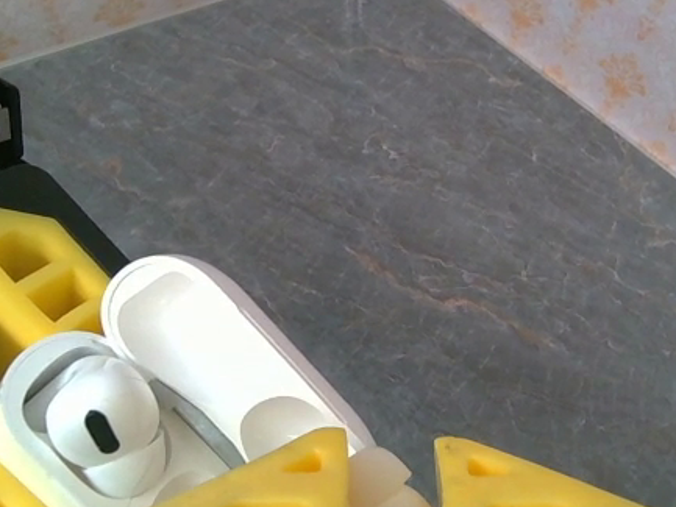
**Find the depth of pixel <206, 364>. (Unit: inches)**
about 4.2 in

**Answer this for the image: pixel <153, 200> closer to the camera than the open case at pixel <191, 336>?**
no

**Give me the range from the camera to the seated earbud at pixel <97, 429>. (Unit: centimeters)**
about 9.4 cm

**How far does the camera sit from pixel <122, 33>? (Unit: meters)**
about 0.659 m

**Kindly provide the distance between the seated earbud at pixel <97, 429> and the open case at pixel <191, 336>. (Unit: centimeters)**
about 2.1 cm

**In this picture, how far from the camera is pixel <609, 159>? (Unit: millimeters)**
about 573 mm

